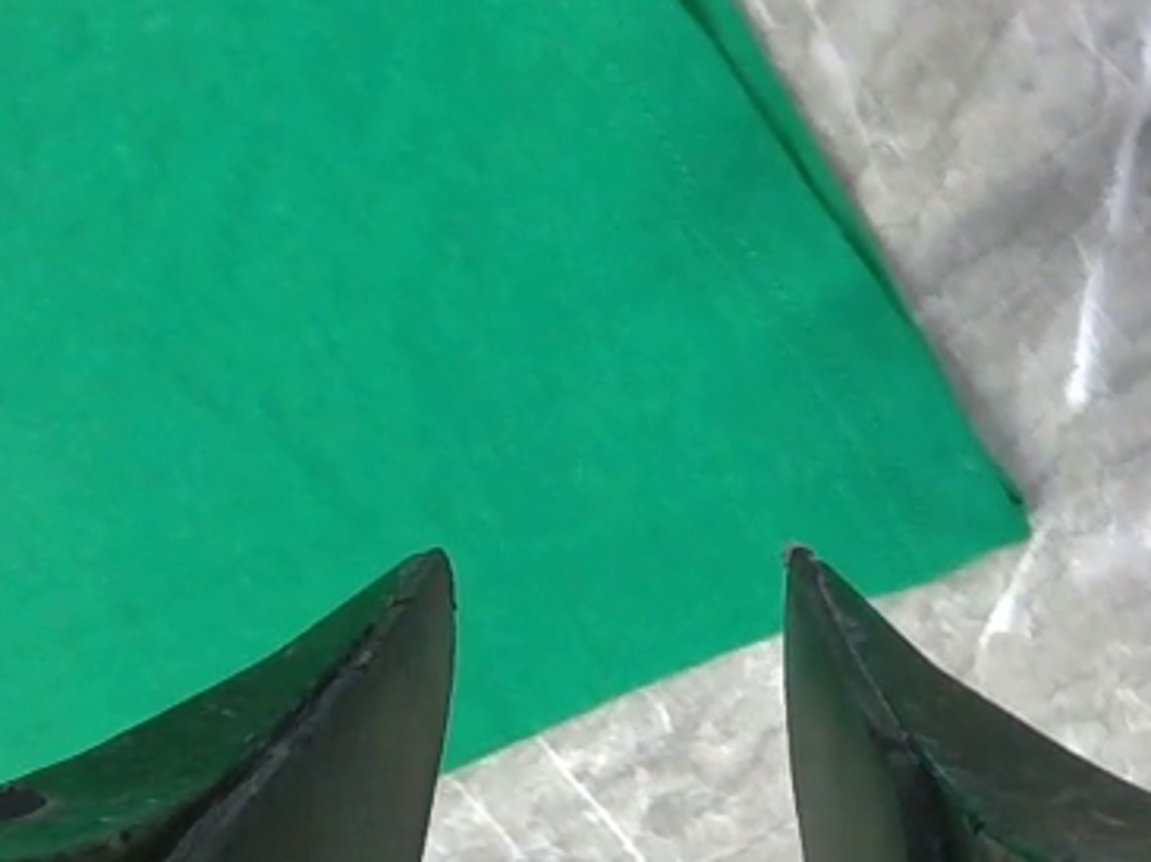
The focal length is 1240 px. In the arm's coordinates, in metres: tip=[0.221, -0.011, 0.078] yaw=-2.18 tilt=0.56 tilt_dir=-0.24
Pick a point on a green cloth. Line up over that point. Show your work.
Green cloth: at (224, 158)
Going straight down, the gripper lands at: (719, 400)
Gap right in the image ~ -0.088 m
Gap up in the image ~ 0.039 m
Image right, in the arm's axes = (cos(yaw), sin(yaw)) = (cos(-2.18), sin(-2.18)) = (-0.572, -0.820)
Image up, in the arm's axes = (-sin(yaw), cos(yaw)) = (0.820, -0.572)
Move = gap right * image right + gap up * image up = -0.088 * (-0.572, -0.820) + 0.039 * (0.820, -0.572) = (0.082, 0.050) m
New position = tip + move = (0.221, -0.011) + (0.082, 0.050) = (0.303, 0.039) m
Distance to move = sqrt(0.082**2 + 0.050**2) = 0.096 m
Lined up to begin with (within 0.02 m)? 0.096 >= 0.02, so no
